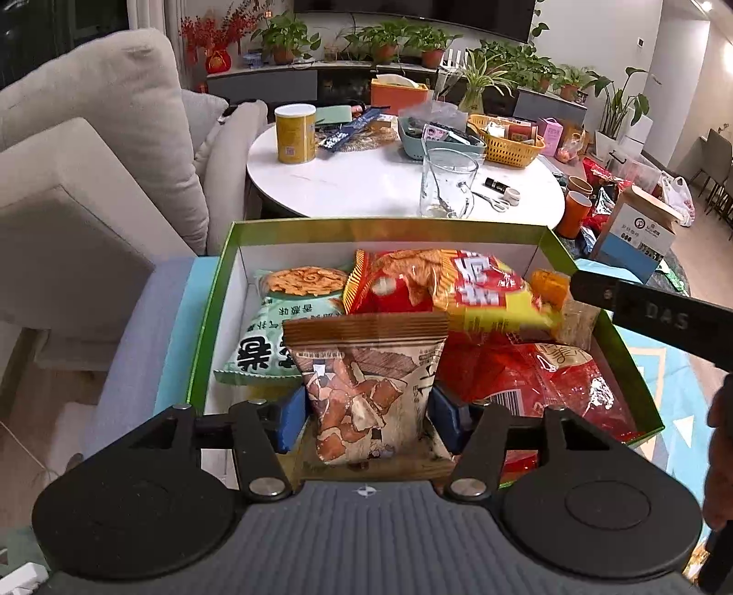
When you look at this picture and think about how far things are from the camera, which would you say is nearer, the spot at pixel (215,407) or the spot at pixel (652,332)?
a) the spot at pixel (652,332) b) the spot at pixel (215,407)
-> a
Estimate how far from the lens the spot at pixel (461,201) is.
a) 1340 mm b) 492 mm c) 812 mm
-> b
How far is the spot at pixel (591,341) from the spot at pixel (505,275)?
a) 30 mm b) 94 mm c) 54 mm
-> b
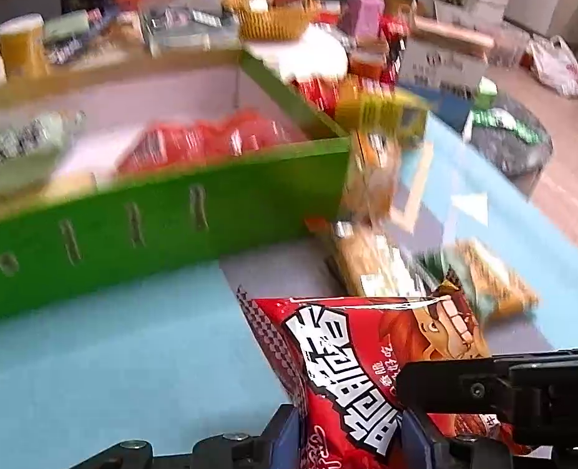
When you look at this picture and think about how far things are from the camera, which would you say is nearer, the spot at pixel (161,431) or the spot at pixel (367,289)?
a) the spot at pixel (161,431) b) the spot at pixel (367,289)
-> a
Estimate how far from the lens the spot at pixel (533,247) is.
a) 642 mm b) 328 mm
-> b
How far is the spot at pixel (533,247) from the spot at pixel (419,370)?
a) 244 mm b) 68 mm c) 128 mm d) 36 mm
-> a
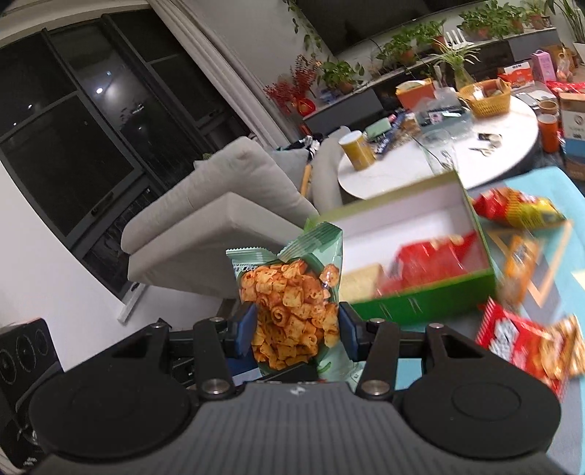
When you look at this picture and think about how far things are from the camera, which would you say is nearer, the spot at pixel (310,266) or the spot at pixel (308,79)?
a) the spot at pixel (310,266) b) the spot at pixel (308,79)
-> a
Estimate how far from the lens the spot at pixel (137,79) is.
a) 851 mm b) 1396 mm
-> b
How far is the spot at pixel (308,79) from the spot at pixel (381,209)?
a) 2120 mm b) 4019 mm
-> a
